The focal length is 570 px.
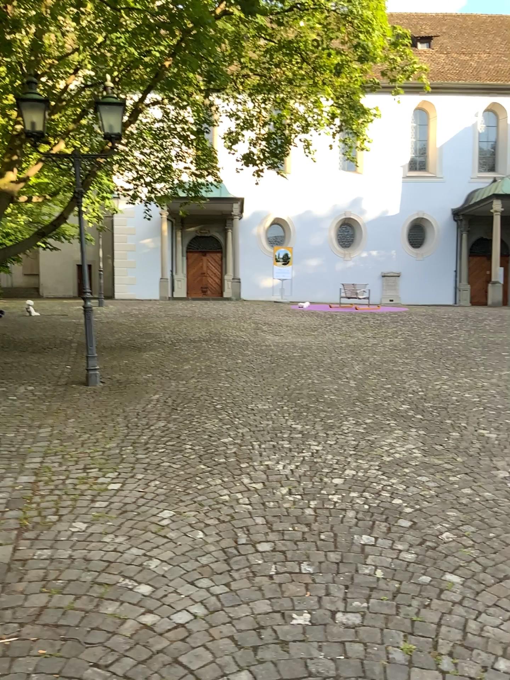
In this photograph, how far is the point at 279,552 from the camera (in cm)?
273

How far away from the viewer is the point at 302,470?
3869 mm

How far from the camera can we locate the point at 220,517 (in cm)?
312

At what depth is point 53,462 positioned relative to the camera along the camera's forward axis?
13.4 feet

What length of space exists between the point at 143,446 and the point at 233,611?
2354mm

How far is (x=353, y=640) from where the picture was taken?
6.82 feet

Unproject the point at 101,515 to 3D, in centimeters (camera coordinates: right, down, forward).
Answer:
(-86, 103, 318)

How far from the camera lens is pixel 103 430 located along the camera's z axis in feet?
16.1

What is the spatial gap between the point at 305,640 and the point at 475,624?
2.17 ft

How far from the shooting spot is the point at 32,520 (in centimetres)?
314

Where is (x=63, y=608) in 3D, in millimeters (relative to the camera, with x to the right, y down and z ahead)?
(-770, 1117, 2297)

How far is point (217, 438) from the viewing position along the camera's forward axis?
465 cm

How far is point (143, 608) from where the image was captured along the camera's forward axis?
2.29 m

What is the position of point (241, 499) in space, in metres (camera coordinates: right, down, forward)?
(-0.07, 0.99, 3.37)
